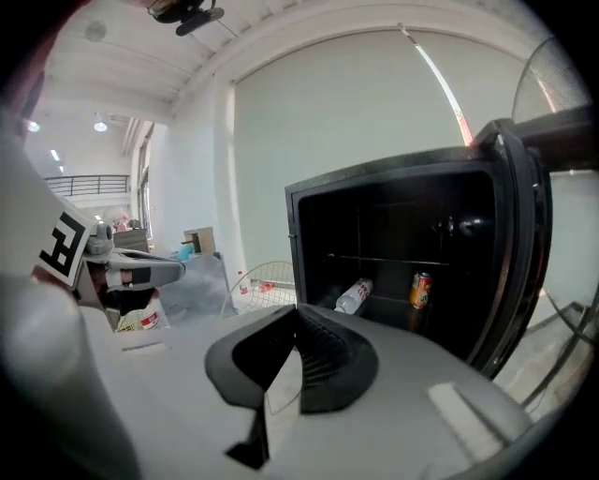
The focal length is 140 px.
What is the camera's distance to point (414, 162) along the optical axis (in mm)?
155

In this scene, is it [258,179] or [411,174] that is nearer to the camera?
[411,174]

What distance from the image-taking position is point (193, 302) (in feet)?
2.58

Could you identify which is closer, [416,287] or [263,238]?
[416,287]

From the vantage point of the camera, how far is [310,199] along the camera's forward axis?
12.58 inches

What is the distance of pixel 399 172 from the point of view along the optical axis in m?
0.17

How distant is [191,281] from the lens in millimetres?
797

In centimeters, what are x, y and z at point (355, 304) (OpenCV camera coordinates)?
(18.9, 21.6, 40.4)

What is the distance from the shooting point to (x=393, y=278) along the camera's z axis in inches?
17.27

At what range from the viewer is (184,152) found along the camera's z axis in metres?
1.09

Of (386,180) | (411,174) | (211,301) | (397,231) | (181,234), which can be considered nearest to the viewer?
(411,174)

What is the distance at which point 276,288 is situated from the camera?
1159mm

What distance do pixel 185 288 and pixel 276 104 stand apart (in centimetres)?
146.2

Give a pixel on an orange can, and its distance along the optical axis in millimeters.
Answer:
(420, 291), 331 millimeters

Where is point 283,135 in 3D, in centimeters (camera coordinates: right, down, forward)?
(-8.8, -70.8, 87.0)

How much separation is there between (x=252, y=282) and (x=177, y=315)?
670mm

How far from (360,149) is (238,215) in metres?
1.03

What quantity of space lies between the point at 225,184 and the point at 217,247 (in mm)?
510
